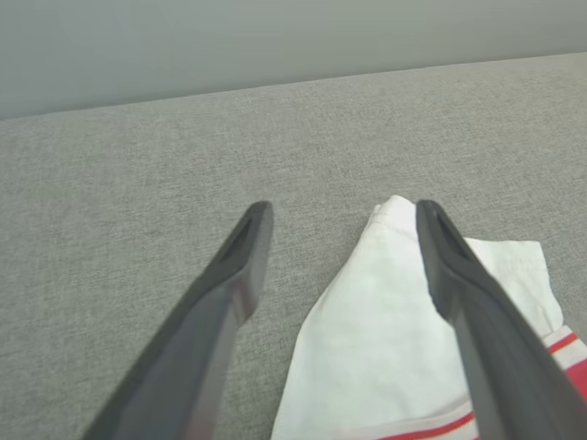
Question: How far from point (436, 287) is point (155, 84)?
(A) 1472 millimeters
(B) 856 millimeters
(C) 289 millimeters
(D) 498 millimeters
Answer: (D) 498 millimeters

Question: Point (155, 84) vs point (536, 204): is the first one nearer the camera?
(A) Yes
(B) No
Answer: (B) No

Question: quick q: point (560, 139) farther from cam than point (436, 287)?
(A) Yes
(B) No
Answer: (A) Yes

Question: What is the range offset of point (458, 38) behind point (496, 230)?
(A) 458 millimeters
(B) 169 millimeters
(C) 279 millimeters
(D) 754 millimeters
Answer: (C) 279 millimeters

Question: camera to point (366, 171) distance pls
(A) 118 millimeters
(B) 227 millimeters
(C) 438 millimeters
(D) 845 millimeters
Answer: (B) 227 millimeters

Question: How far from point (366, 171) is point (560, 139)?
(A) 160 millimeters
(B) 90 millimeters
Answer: (A) 160 millimeters

